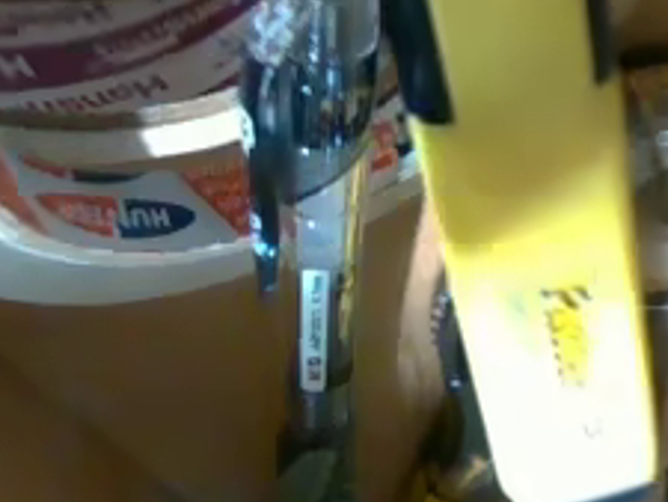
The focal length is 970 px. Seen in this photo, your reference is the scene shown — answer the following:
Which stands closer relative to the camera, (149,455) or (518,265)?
(518,265)

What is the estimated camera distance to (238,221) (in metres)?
0.12

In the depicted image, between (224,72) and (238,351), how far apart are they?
2.33 inches

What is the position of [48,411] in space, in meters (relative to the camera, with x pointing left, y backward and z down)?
(0.043, -0.163, 0.024)

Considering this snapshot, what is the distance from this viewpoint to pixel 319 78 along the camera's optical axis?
0.313ft

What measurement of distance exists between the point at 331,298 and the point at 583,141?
0.04m

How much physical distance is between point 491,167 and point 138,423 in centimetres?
9.4

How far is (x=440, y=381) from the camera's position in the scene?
0.570 ft

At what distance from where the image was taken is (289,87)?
0.318 ft

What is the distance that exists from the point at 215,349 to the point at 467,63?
8.7cm

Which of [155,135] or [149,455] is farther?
[149,455]

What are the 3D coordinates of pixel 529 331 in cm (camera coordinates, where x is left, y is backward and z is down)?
(-2.4, -11.5, 1.0)

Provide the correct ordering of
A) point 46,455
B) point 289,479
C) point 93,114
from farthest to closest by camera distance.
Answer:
point 46,455 → point 93,114 → point 289,479

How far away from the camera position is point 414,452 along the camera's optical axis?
18.2cm

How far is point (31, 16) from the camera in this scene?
0.13 metres

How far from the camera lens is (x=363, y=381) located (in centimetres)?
17.2

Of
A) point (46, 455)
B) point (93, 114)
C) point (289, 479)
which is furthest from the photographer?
point (46, 455)

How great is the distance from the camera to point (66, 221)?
0.341 feet

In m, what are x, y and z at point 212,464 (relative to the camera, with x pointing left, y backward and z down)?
(0.020, -0.178, 0.037)

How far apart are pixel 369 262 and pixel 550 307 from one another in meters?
0.05

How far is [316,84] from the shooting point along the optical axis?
96 mm
